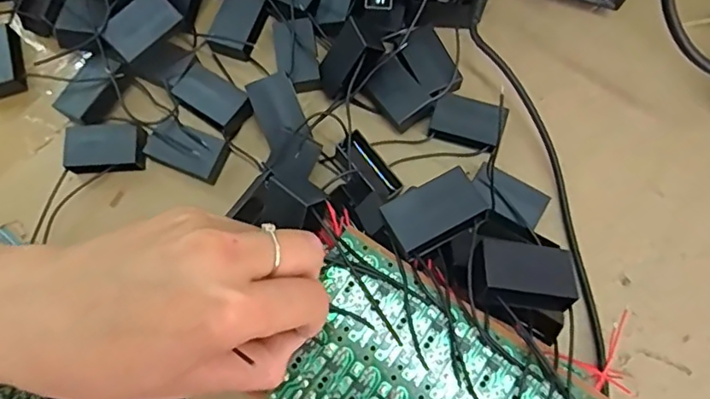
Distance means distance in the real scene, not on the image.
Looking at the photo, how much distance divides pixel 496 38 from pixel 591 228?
0.15m

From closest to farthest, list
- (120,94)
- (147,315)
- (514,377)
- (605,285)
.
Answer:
(147,315)
(514,377)
(605,285)
(120,94)

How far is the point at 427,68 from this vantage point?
0.37 m

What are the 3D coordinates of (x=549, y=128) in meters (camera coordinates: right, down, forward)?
(0.134, -0.049, 0.373)

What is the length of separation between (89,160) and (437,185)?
0.23 meters

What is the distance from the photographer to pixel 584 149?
0.37 metres

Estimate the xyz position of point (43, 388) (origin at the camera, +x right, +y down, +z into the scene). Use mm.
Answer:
(-116, 70, 205)

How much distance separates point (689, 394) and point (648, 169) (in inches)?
5.64

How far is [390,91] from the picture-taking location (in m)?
0.36

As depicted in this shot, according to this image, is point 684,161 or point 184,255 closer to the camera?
point 184,255

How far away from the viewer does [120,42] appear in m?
0.36

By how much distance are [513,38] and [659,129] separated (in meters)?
0.12

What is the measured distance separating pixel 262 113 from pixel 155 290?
0.20m

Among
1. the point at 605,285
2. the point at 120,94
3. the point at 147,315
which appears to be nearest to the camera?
the point at 147,315

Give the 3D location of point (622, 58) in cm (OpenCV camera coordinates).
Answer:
(19.1, -10.1, 38.6)

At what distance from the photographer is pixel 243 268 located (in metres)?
0.20

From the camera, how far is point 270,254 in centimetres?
21.6

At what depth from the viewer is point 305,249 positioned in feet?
0.76

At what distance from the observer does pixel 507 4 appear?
0.40m

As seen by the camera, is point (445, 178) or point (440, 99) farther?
point (440, 99)

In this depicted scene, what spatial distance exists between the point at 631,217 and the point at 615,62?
0.11m

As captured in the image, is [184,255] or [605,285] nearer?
[184,255]

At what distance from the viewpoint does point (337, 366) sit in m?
0.27
